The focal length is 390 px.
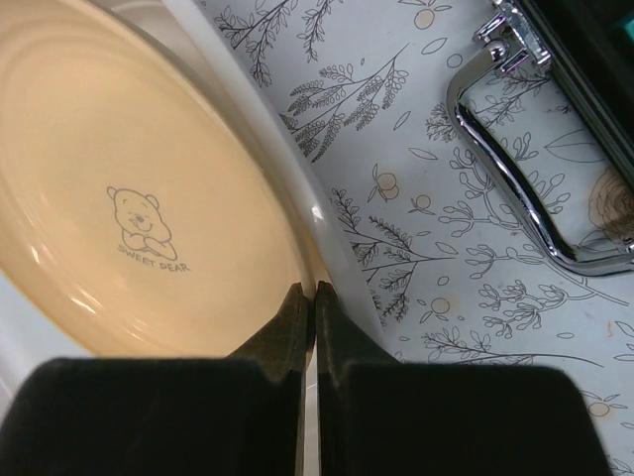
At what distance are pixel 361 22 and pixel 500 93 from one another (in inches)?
2.78

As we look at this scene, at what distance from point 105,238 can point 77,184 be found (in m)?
0.030

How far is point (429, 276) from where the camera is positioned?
198 millimetres

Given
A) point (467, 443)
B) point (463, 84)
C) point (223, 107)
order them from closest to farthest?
point (467, 443), point (223, 107), point (463, 84)

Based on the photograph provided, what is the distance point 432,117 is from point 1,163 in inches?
8.05

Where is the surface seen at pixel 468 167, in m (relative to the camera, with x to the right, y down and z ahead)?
(0.070, -0.035, 0.179)

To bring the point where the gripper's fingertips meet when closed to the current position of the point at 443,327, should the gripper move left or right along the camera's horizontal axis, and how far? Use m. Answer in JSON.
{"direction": "right", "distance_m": 0.067}

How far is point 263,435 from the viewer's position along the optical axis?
0.143 feet

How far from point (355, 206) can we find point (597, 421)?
0.527 ft

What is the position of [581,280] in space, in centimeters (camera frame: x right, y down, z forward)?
(12.1, 1.7, 17.6)

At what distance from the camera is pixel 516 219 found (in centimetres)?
17.8

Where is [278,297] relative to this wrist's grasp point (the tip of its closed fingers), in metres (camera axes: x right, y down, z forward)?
(-0.015, 0.004, 0.014)

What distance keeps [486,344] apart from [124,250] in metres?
0.190

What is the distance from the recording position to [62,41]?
131mm

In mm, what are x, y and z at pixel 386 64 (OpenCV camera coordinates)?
(32, -82, 179)

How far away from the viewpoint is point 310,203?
123mm

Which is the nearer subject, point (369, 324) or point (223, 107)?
point (223, 107)

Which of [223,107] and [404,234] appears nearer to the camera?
[223,107]

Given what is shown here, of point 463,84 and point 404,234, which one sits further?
point 404,234

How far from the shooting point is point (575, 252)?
6.56 inches

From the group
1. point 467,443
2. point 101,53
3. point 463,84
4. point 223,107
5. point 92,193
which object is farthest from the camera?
point 92,193

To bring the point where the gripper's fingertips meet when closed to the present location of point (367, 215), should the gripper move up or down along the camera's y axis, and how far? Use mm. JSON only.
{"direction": "up", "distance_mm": 33}

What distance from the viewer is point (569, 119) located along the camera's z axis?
16.2cm

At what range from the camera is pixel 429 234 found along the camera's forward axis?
0.633ft

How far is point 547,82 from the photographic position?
0.528 ft

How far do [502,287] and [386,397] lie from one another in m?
0.178

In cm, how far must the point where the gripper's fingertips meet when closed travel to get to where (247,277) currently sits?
3.4
